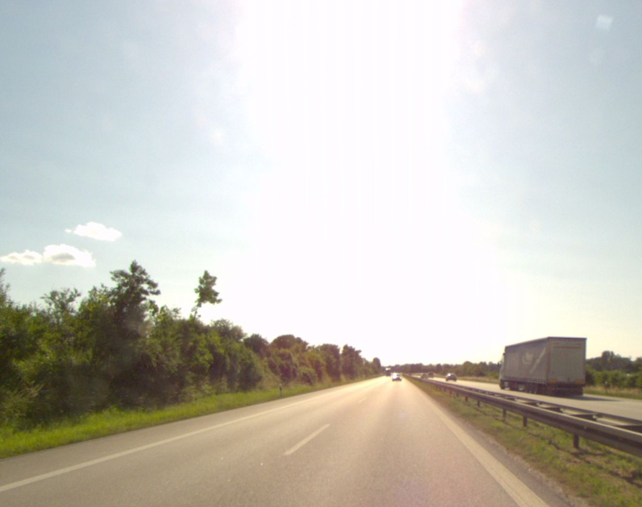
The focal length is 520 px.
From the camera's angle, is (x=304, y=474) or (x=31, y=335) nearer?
(x=304, y=474)

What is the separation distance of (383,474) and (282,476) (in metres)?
1.67

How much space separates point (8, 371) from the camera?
1828cm

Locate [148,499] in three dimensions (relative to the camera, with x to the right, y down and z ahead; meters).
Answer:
(-2.40, 3.41, 7.06)

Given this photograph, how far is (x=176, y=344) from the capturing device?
28.8m

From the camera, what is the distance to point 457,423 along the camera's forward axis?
14.7 meters

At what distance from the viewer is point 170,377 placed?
2887cm

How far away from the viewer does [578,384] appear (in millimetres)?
28898

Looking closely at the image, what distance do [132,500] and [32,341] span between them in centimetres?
1416

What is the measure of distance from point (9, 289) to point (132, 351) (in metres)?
7.81

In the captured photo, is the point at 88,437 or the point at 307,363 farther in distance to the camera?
the point at 307,363

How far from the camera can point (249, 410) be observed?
81.1 feet

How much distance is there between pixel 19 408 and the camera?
1756 cm

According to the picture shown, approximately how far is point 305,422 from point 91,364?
12.3 m

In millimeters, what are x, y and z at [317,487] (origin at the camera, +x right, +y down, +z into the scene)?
(-59, 3395, 7142)

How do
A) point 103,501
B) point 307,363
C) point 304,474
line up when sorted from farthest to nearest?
point 307,363 → point 304,474 → point 103,501

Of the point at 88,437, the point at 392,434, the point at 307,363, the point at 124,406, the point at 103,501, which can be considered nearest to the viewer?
the point at 103,501

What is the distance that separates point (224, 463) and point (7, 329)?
11.8 meters

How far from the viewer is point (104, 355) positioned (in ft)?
82.9

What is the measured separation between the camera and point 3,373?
18361 mm

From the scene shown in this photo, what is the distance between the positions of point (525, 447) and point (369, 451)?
323 centimetres

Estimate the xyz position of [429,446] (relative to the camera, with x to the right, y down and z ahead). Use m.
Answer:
(2.35, 4.12, 10.42)

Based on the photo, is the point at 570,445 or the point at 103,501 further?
the point at 570,445
